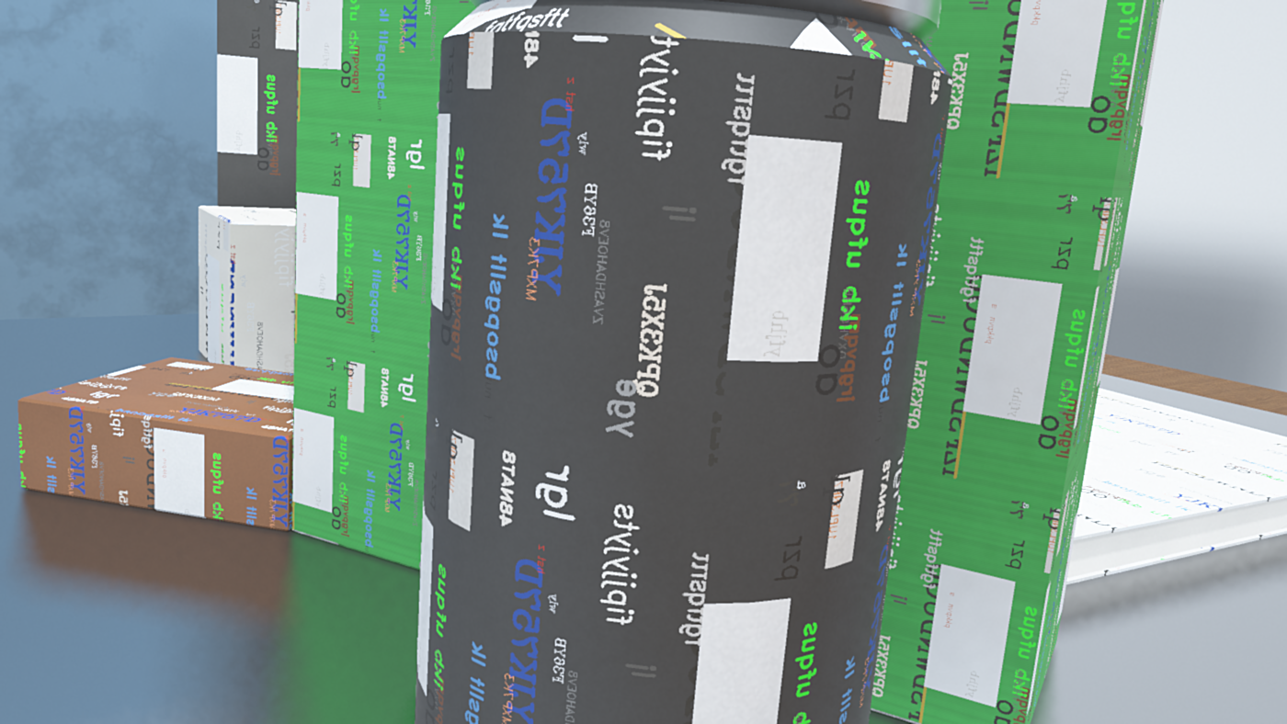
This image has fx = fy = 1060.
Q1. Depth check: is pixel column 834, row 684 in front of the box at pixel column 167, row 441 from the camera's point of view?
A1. Yes

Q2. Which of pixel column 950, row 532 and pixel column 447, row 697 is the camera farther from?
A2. Pixel column 950, row 532

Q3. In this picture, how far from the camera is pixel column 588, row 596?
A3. 13.9 cm

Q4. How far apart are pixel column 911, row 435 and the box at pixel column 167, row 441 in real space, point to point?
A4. 20.6 cm

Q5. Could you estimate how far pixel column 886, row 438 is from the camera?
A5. 15.0 cm

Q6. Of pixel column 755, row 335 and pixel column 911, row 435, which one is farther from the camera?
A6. Pixel column 911, row 435

